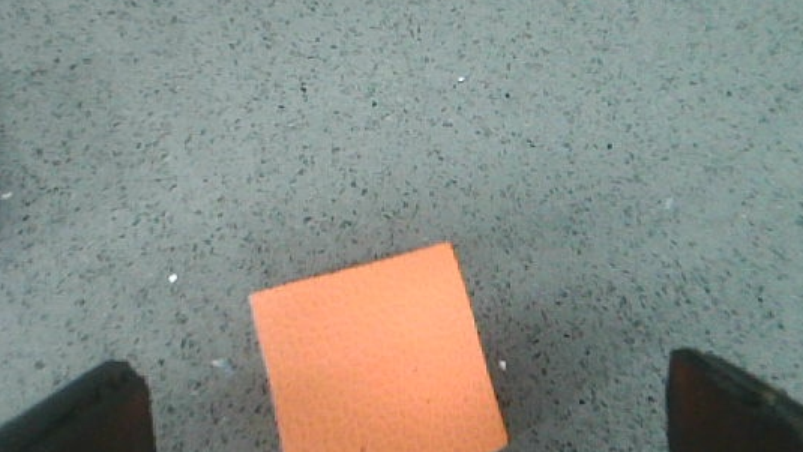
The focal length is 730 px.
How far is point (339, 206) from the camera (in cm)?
28.1
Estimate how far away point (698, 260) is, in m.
0.282
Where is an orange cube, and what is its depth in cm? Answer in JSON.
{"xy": [383, 395], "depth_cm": 19.7}
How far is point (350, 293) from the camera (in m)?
0.206
